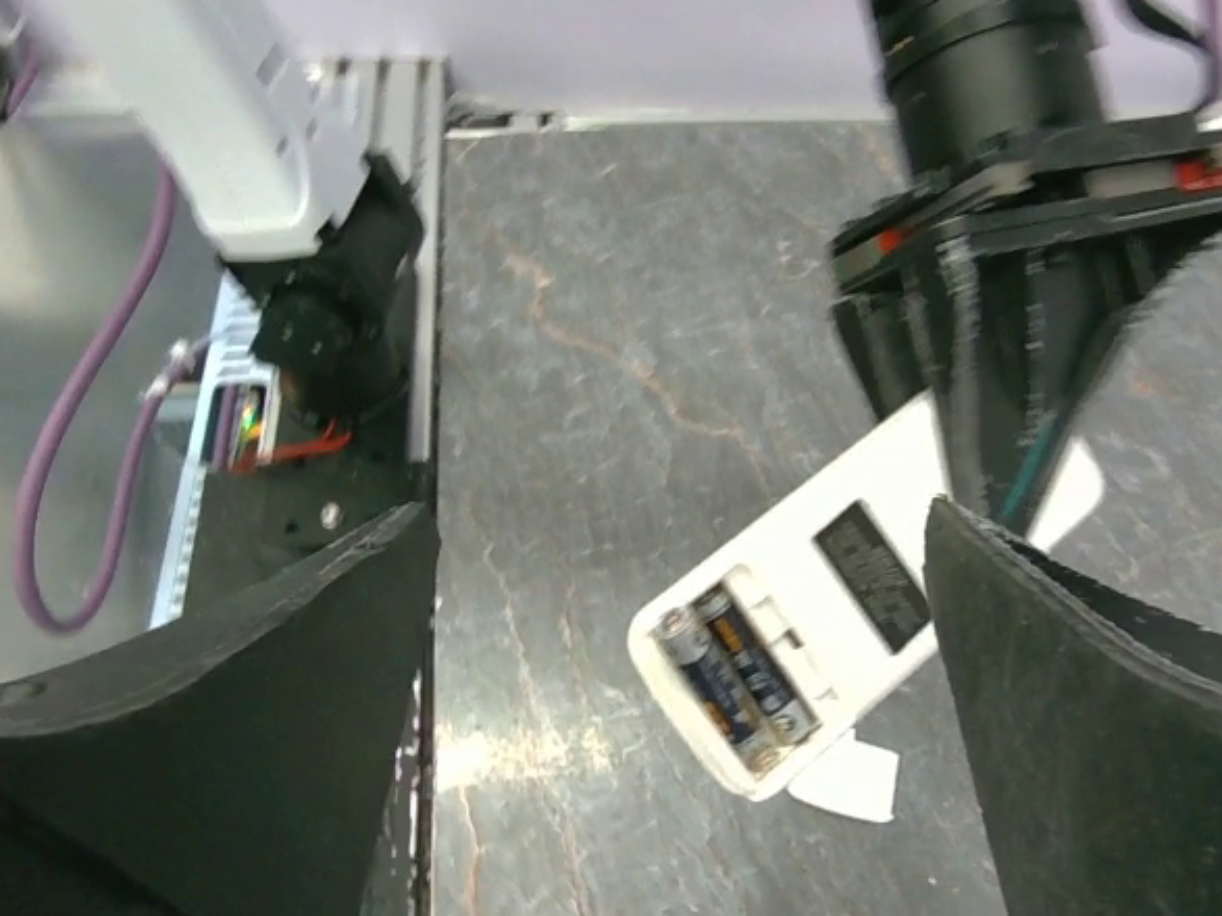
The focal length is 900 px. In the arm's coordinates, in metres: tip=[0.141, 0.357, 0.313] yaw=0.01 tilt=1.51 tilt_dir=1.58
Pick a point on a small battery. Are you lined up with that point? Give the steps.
Small battery: pixel (758, 671)
Where the gripper would land if lowered vertically: (643, 679)
Gap right in the image ≈ 0.028 m
Gap up in the image ≈ 0.004 m
Image right, in the arm's axes = (cos(yaw), sin(yaw)) = (cos(0.01), sin(0.01)) = (1.000, 0.010)
Image up, in the arm's axes = (-sin(yaw), cos(yaw)) = (-0.010, 1.000)
Move = gap right × image right + gap up × image up = 0.028 × (1.000, 0.010) + 0.004 × (-0.010, 1.000) = (0.028, 0.004) m
Target = tip + move = (0.141, 0.357) + (0.028, 0.004) = (0.169, 0.361) m
Distance to move = √(0.028² + 0.004²) = 0.028 m
Lined up (within 0.02 m)? 0.028 ≥ 0.02, so no
